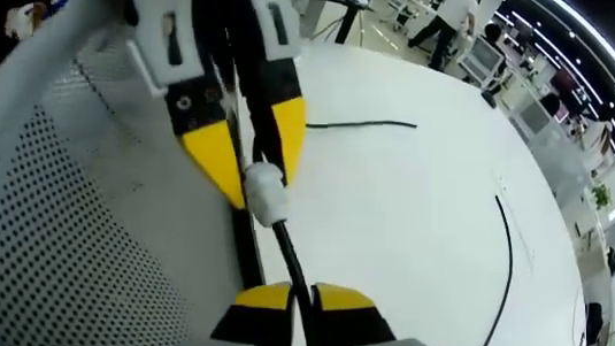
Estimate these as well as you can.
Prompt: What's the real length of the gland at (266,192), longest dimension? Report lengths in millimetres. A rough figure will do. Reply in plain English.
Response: The longest side of the gland at (266,192) is approximately 30 millimetres.

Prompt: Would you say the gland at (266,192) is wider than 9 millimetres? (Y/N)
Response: Y

